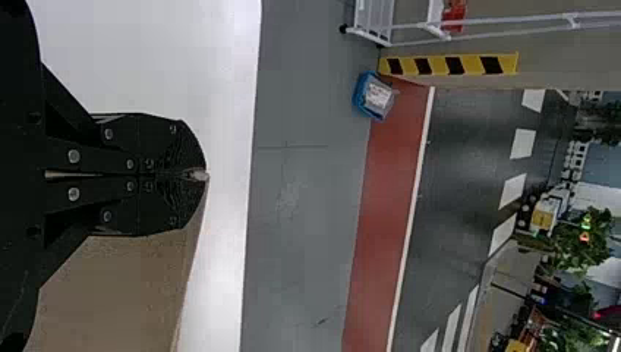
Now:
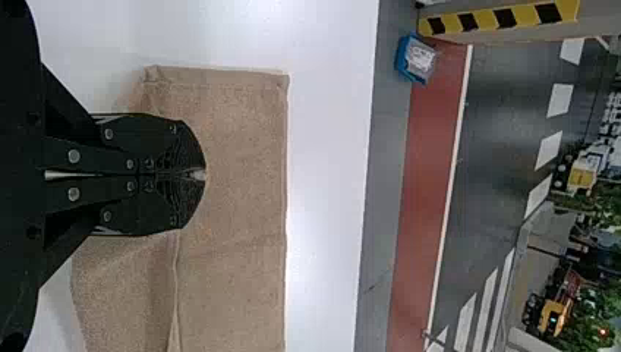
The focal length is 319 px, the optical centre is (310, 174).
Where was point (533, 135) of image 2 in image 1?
[497, 175]
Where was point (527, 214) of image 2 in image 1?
[492, 252]
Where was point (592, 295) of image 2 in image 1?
[554, 336]
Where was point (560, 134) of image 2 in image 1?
[524, 175]
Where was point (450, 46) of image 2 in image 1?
[410, 86]
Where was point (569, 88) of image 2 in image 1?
[531, 133]
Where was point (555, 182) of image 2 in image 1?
[519, 222]
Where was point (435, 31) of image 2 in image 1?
[393, 71]
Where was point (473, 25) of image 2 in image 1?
[428, 69]
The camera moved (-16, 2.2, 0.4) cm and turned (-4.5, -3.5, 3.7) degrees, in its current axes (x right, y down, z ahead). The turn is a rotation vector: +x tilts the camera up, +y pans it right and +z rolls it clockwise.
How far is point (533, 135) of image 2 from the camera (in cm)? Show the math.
In image 1: (497, 175)
Lens distortion: small
Without the rotation = (497, 175) rotated by (4.5, 3.5, -3.7) degrees = (524, 136)
Parallax in x = 524 - 533 = -9 px, too small to triangulate
Depth by eye: about 495.0 cm
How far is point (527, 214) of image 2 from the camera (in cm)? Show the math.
In image 1: (492, 252)
Lens distortion: small
Without the rotation = (492, 252) rotated by (4.5, 3.5, -3.7) degrees = (520, 216)
Parallax in x = 520 - 527 = -7 px, too small to triangulate
Depth by eye: about 605.5 cm
